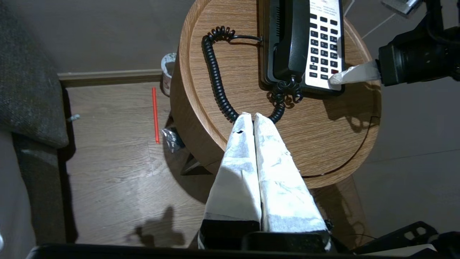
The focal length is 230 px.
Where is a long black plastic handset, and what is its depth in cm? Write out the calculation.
Position in the image: (289, 66)
Opposite edges: (280, 38), (308, 41)
Span in the image = √((308 - 280)² + (41 - 38)²) = 28 px
Actual span ≈ 4.3 cm
Distance = focal length × actual span / span in the image = 230 × 4.3 / 28 = 35.3 cm
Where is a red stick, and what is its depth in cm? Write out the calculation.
Position in the image: (153, 89)
Opposite edges: (153, 87), (157, 143)
Span in the image = √((157 - 153)² + (143 - 87)²) = 56 px
Actual span ≈ 23.2 cm
Distance = focal length × actual span / span in the image = 230 × 23.2 / 56 = 95.3 cm
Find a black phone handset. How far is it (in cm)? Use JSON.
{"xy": [285, 20], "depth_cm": 35.6}
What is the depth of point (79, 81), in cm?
83.2
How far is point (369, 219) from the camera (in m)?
1.061
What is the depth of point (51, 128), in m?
0.573
